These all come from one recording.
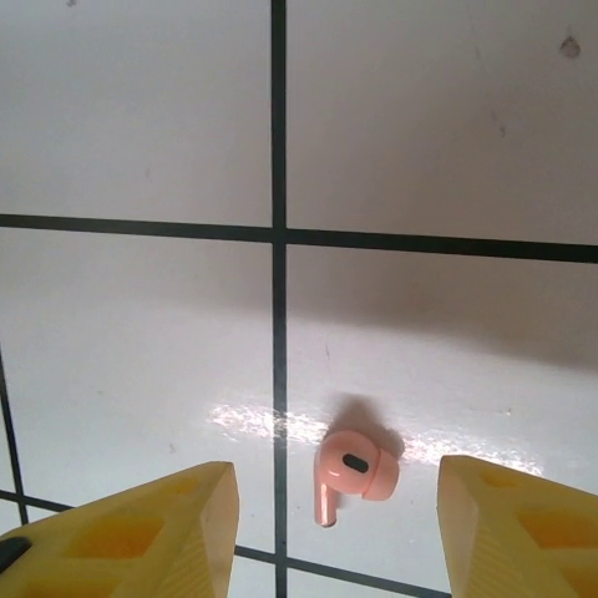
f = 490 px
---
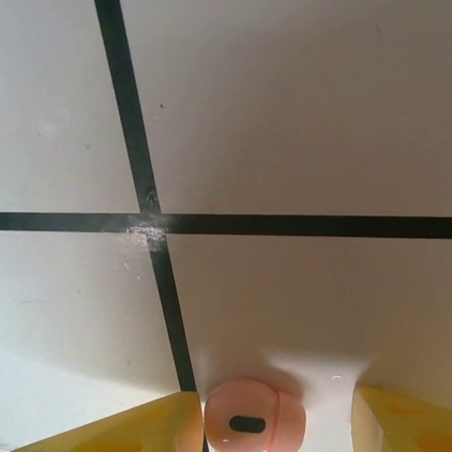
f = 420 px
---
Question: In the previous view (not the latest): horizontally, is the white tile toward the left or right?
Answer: Left

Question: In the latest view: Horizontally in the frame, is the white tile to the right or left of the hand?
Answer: Left

